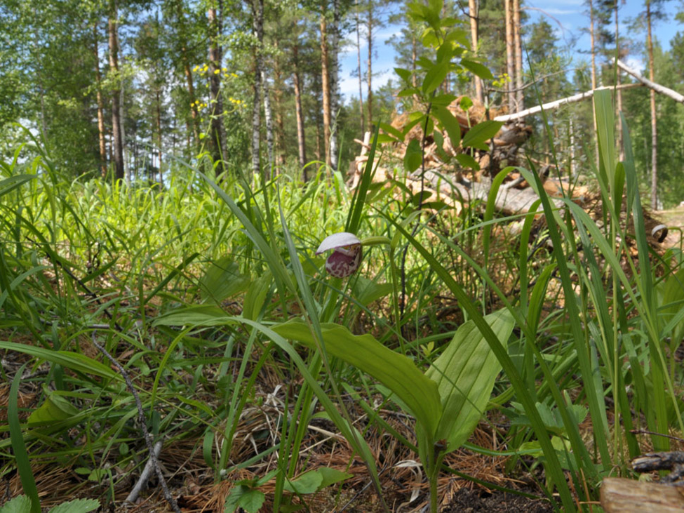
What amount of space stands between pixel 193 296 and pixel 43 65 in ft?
64.2

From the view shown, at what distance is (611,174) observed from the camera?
0.55 meters

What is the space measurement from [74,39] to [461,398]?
67.9 ft

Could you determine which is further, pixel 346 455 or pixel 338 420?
pixel 346 455

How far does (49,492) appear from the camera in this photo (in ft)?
2.33

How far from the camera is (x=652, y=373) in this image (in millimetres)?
582

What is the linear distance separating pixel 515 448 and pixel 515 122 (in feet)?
10.0

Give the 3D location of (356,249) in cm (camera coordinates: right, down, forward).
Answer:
(2, -1, 69)

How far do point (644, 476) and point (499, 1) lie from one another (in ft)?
71.2

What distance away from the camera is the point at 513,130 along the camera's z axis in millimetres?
3995

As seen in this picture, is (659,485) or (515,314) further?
(515,314)

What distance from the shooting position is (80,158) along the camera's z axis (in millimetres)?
18295

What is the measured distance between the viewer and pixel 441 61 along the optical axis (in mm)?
1160

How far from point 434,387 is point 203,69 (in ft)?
35.8

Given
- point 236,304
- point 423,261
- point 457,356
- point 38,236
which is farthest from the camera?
point 423,261

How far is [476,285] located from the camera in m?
1.25

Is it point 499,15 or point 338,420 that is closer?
point 338,420

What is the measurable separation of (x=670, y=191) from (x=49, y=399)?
779 inches

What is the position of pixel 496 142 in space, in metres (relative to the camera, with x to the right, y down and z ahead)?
(1.37, -1.01, 3.96)

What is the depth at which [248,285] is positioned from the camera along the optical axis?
99cm

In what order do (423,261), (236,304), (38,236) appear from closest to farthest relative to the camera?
(38,236) → (236,304) → (423,261)

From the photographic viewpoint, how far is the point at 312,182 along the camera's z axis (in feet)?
6.68

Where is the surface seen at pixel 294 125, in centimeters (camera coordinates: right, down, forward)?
(-314, -875, 3027)
